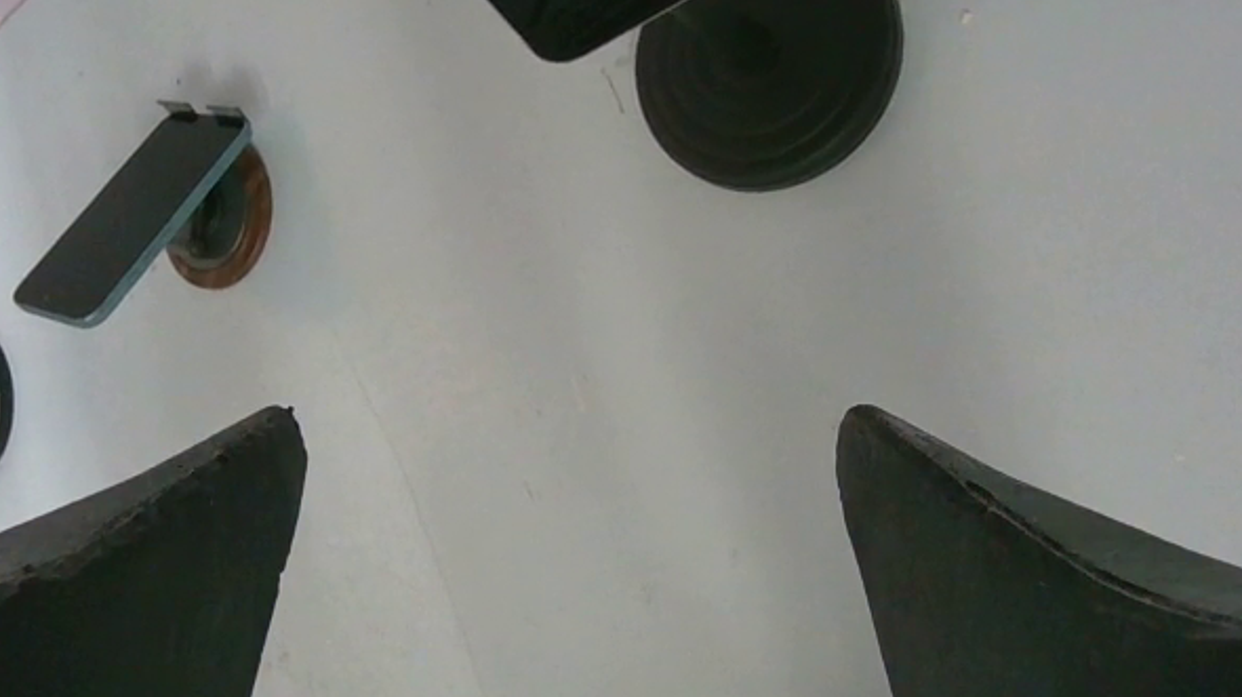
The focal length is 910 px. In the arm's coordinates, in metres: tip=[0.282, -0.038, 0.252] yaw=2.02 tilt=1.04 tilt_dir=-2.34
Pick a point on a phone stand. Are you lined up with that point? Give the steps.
Phone stand: pixel (769, 60)
Going straight down, the gripper lands at: (883, 385)
Gap right in the picture ≈ -0.038 m
Gap up in the picture ≈ 0.134 m
Picture right, in the arm's axes = (cos(yaw), sin(yaw)) = (cos(2.02), sin(2.02)) = (-0.434, 0.901)
Picture up, in the arm's axes = (-sin(yaw), cos(yaw)) = (-0.901, -0.434)
Move = gap right * picture right + gap up * picture up = -0.038 * (-0.434, 0.901) + 0.134 * (-0.901, -0.434) = (-0.104, -0.092) m
Goal = tip + move = (0.282, -0.038) + (-0.104, -0.092) = (0.178, -0.130) m
Length of the move = sqrt((-0.104)^2 + (-0.092)^2) = 0.139 m
Lined up (within 0.02 m)? 0.139 >= 0.02, so no
